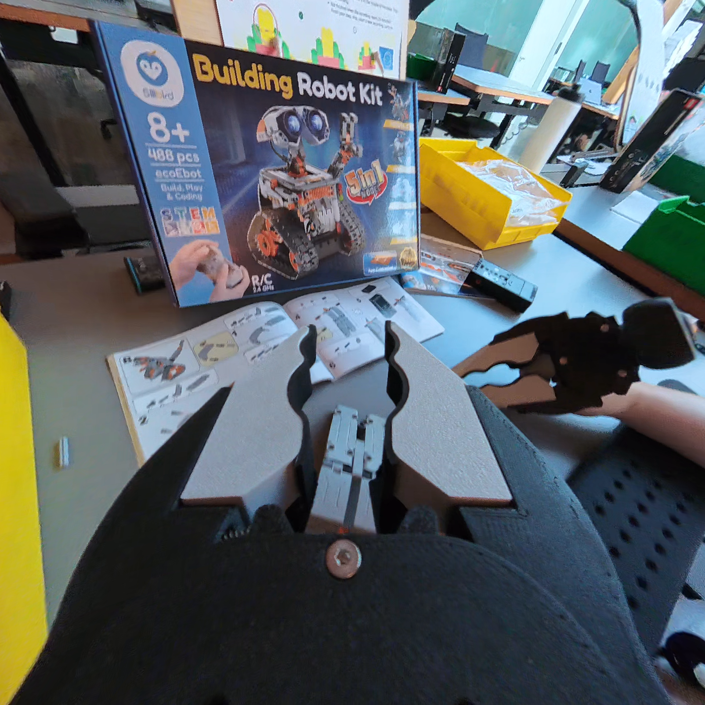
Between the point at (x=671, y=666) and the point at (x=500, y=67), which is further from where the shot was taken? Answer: The point at (x=500, y=67)
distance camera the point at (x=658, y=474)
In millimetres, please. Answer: 301 mm
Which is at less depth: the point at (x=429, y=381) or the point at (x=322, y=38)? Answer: The point at (x=429, y=381)
